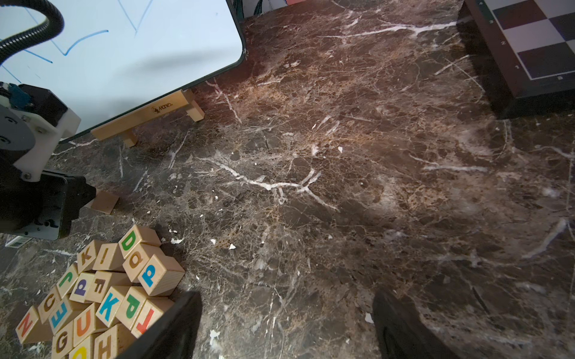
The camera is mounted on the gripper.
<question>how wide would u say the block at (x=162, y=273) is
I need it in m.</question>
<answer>0.04 meters</answer>
